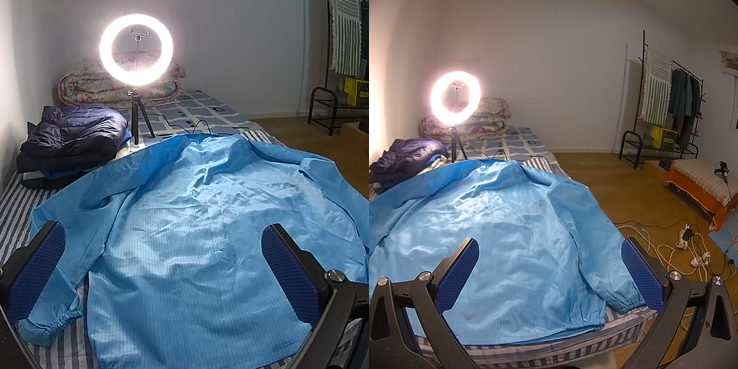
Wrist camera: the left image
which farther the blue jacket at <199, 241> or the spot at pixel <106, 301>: blue jacket at <199, 241>
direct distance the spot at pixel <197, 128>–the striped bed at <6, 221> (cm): 83.3
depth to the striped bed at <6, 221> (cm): 47.6
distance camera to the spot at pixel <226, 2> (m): 1.558
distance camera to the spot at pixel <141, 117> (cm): 116.7
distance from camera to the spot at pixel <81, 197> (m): 0.513
